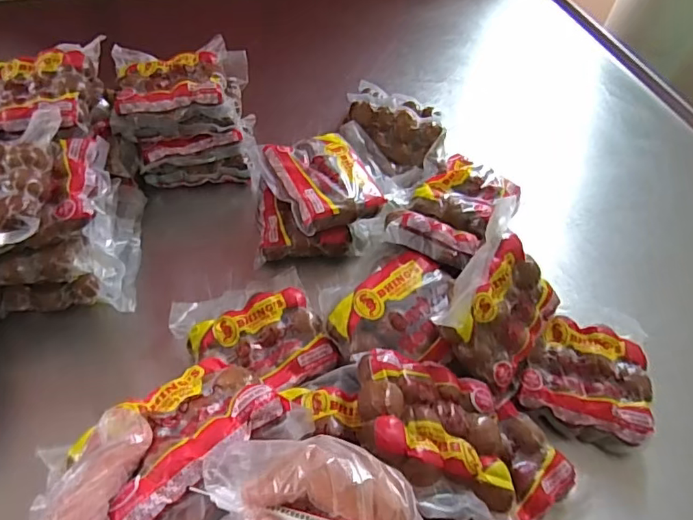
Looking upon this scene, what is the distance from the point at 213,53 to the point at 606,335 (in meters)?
0.522

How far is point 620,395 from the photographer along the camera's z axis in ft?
1.632

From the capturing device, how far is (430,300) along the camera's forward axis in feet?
1.615

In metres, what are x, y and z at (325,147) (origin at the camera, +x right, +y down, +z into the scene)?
(-0.027, -0.133, 0.607)

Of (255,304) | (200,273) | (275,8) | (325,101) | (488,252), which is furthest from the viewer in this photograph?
(275,8)

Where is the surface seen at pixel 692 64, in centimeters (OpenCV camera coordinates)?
(79.5, -45.5, 124.2)

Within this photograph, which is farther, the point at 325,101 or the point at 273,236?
the point at 325,101

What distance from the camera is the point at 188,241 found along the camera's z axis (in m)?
0.591

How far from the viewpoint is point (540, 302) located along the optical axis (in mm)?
510

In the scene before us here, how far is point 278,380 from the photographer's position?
475mm

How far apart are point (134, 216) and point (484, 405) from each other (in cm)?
42.1

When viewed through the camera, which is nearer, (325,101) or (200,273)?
(200,273)

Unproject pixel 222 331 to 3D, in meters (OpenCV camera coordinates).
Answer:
(-0.119, 0.067, 0.495)

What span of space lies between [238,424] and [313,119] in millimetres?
522

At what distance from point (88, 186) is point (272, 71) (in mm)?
427

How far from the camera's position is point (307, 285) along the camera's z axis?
0.592 metres

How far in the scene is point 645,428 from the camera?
0.481m

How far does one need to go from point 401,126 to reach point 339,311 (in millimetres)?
283

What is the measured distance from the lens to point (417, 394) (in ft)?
1.379

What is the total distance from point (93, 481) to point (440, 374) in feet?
0.903

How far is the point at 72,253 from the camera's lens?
478mm

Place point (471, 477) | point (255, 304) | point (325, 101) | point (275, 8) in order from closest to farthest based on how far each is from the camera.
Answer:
point (471, 477) < point (255, 304) < point (325, 101) < point (275, 8)

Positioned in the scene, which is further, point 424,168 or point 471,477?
point 424,168
